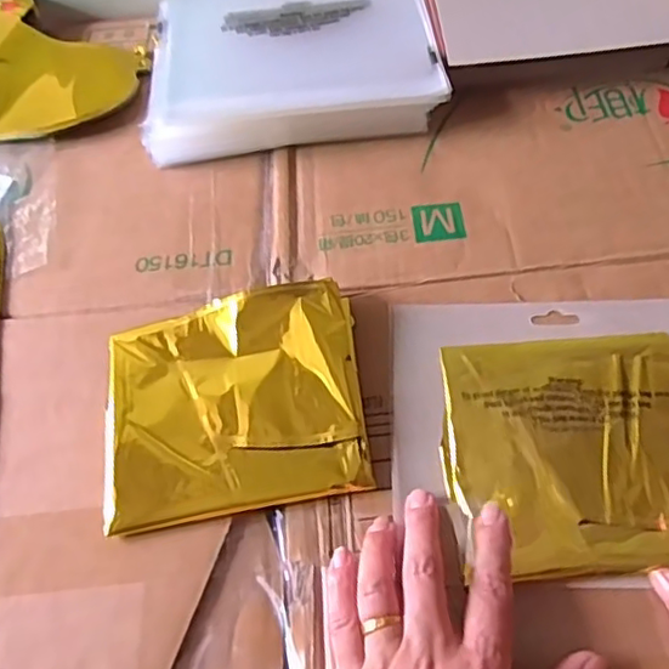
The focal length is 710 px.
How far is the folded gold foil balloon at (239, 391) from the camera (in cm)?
39.4
